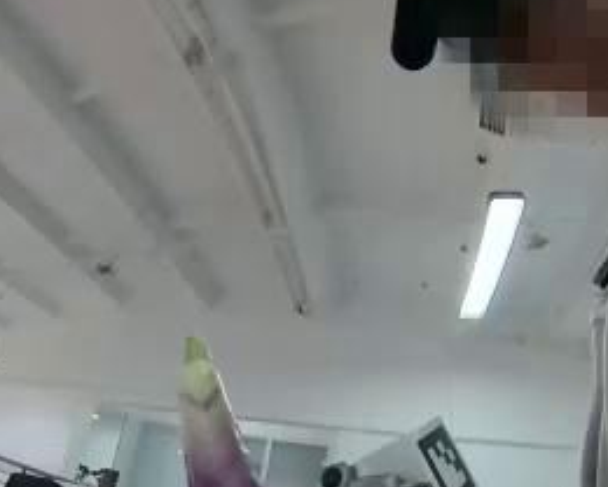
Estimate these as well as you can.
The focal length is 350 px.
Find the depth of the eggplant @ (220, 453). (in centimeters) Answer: Somewhere near 14.5 centimeters.
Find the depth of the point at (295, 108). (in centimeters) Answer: Somewhere near 240.3 centimeters.
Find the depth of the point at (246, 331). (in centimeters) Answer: Somewhere near 405.5 centimeters.
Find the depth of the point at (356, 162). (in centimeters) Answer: Somewhere near 268.5 centimeters.
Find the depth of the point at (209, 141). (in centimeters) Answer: Somewhere near 270.7 centimeters.
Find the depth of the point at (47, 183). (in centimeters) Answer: Somewhere near 298.7 centimeters.
